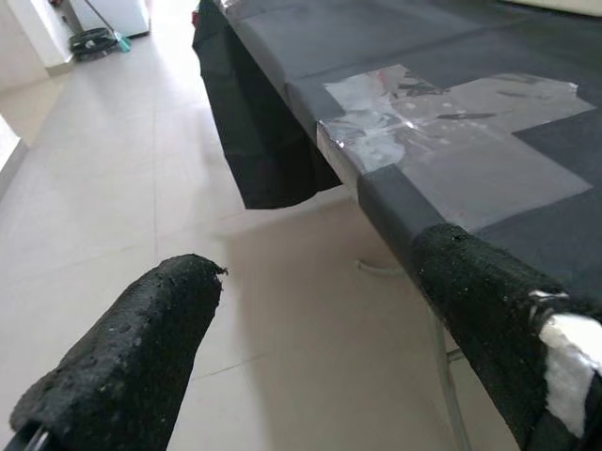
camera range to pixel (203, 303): 3.6 inches
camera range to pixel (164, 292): 3.0 inches
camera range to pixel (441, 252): 3.5 inches
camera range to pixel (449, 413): 29.5 inches
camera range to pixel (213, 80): 31.0 inches
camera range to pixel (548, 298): 2.4 inches
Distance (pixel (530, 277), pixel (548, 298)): 0.3 inches
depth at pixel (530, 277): 2.6 inches
